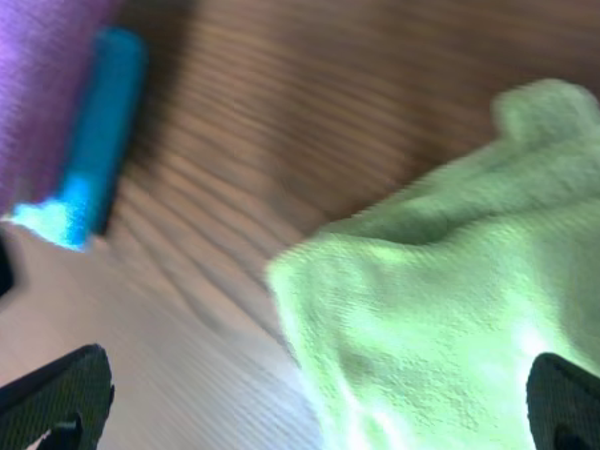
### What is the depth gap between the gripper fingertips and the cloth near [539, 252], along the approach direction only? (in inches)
1.5 in

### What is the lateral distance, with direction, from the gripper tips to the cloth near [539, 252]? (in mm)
Right by 64 mm

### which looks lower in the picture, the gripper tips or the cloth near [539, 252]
The gripper tips

